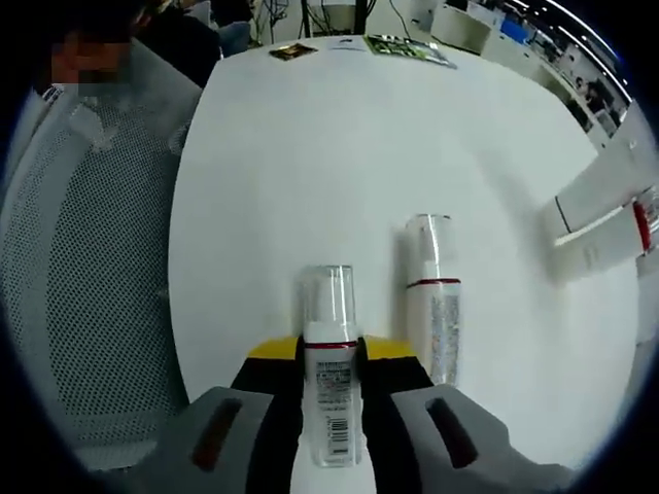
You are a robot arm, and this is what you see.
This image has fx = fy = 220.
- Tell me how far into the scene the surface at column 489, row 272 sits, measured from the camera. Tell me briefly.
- That's 13.3 cm.
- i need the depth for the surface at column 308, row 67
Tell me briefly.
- Its depth is about 22.1 cm.
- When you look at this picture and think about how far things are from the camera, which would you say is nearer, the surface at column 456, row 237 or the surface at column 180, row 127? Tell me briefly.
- The surface at column 456, row 237 is in front.
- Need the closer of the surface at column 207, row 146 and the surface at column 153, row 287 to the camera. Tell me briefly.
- Pretty sure it's the surface at column 153, row 287.
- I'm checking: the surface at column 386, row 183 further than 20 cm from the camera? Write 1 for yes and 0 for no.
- 0
